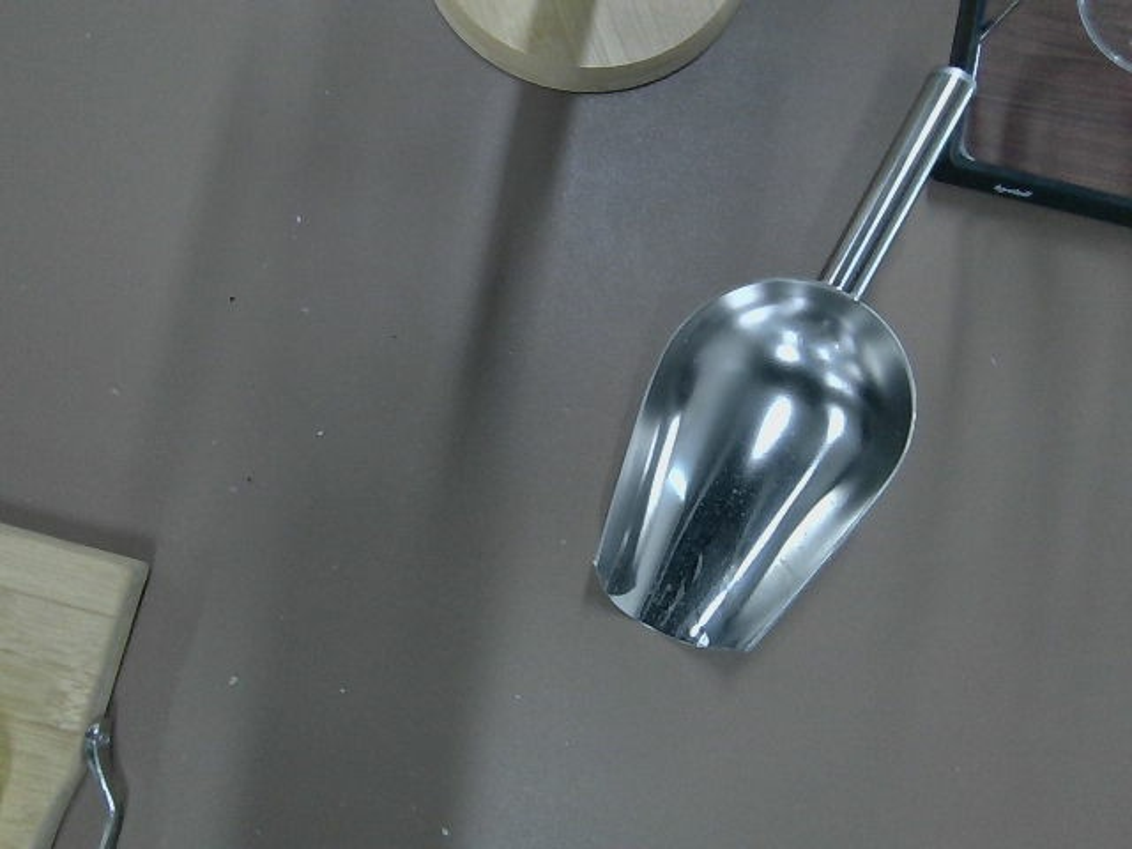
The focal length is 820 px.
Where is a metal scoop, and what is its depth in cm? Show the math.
Location: (772, 432)
Edges: (668, 633), (952, 67)
Size in pixels = √((952 - 668)² + (633 - 67)²) = 633 px
Real size ≈ 23.8 cm
Distance = focal length × real size / size in pixels = 820 × 23.8 / 633 = 30.8 cm
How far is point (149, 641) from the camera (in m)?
0.33
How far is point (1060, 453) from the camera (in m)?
0.35
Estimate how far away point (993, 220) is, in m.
0.36
